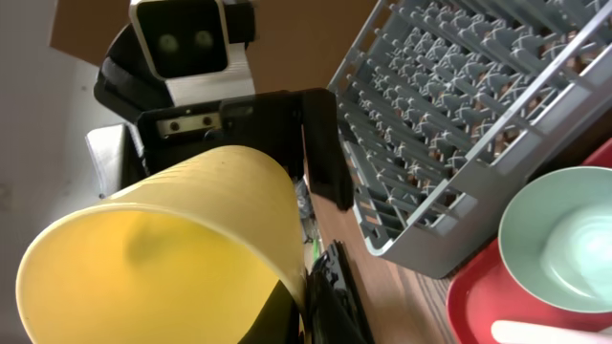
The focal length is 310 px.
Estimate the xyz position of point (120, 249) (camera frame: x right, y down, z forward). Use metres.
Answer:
(-0.062, 0.027, 0.105)

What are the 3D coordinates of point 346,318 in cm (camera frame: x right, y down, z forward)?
(0.9, 3.1, 6.4)

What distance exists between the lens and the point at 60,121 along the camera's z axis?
7.496 ft

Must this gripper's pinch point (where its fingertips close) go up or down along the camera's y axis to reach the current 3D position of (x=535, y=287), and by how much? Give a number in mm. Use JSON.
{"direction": "down", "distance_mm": 67}

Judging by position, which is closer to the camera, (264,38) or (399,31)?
(399,31)

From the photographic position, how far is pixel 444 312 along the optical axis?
0.38 m

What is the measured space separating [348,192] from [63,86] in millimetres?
2760

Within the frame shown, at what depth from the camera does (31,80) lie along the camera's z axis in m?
2.14

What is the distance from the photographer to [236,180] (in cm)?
9.7

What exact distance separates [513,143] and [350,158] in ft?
1.00

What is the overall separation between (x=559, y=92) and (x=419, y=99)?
0.26 meters

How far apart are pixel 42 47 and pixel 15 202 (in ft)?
4.09

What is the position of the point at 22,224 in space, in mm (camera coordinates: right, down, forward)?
(-2283, 430, 2499)

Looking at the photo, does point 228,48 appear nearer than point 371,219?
Yes

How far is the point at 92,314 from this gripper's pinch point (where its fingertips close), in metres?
0.07

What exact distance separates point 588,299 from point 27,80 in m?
2.96

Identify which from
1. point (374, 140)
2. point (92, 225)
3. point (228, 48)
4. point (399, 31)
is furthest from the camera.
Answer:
point (399, 31)

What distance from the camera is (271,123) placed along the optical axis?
0.19m

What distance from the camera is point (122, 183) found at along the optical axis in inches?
5.77

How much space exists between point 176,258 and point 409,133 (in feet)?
1.56

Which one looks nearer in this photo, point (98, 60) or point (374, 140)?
point (374, 140)

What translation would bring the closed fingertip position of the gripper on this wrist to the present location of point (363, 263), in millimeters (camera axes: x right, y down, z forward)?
(109, 130, 460)

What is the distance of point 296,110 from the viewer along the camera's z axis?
19.3 centimetres

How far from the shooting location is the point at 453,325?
1.141 ft

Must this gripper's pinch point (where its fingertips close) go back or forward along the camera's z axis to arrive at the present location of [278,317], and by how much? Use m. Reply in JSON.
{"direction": "back", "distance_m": 0.031}

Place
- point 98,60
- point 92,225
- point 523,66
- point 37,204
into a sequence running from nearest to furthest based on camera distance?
point 92,225 < point 523,66 < point 98,60 < point 37,204

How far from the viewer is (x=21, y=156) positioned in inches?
91.25
